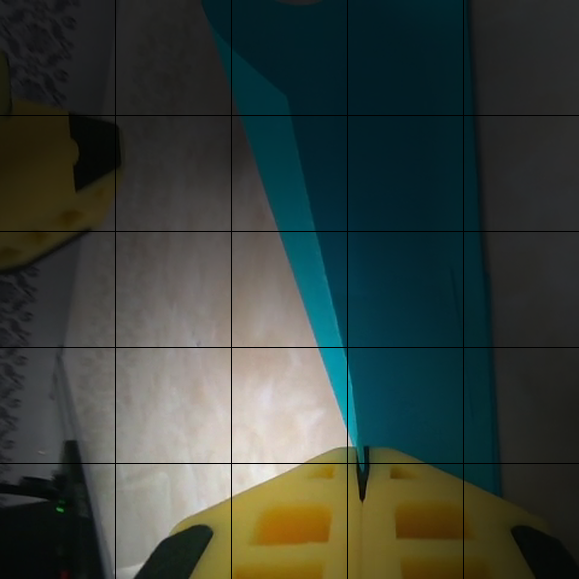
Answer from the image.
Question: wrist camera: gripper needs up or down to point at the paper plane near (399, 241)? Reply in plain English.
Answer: Up, in the camera frame.

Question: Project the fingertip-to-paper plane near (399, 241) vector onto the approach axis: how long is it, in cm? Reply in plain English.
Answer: About 2.4 centimeters, forward only.

